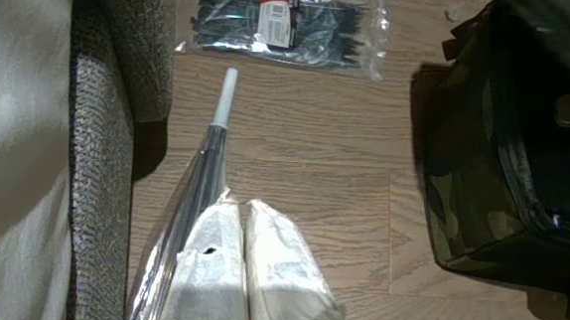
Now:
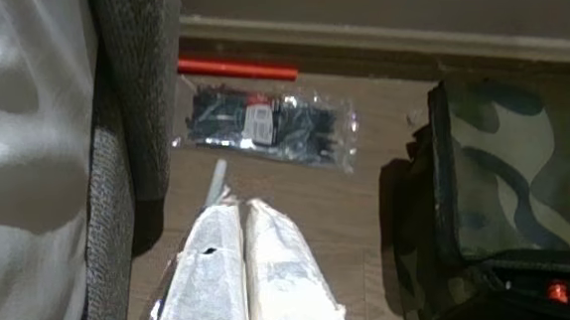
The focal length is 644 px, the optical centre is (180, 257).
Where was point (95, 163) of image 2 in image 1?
[79, 102]
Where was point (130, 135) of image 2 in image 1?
[122, 58]
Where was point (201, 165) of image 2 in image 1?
[209, 73]
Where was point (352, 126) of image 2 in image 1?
[381, 24]
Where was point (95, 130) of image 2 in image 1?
[77, 61]
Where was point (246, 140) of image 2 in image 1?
[260, 43]
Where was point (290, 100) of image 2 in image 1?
out of view
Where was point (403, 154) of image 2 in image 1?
[439, 56]
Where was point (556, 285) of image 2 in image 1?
out of view
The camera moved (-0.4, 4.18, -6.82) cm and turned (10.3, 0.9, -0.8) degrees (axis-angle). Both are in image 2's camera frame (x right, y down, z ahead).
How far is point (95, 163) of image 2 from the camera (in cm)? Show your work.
In image 1: (79, 102)
Lens distortion: small
Without the rotation = (79, 102) rotated by (-10.3, -0.9, 0.8) degrees = (73, 219)
Parallax in y = 219 - 163 = 56 px
Pixels from centre = 219 - 257 = -38 px
Depth = (focal length * move down - pixels from centre * move ahead) / parallax = (644 * 4.18 - (-38) * (-6.82)) / 56 = (2691.92 - 259.16) / 56 = 2432.76 / 56 = 43.4 cm
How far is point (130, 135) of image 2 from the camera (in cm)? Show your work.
In image 1: (122, 58)
Lens distortion: small
Without the rotation = (122, 58) rotated by (-10.3, -0.9, 0.8) degrees = (116, 178)
Parallax in y = 178 - 135 = 43 px
Pixels from centre = 178 - 257 = -79 px
Depth = (focal length * move down - pixels from centre * move ahead) / parallax = (644 * 4.18 - (-79) * (-6.82)) / 43 = (2691.92 - 538.78) / 43 = 2153.14 / 43 = 50.1 cm
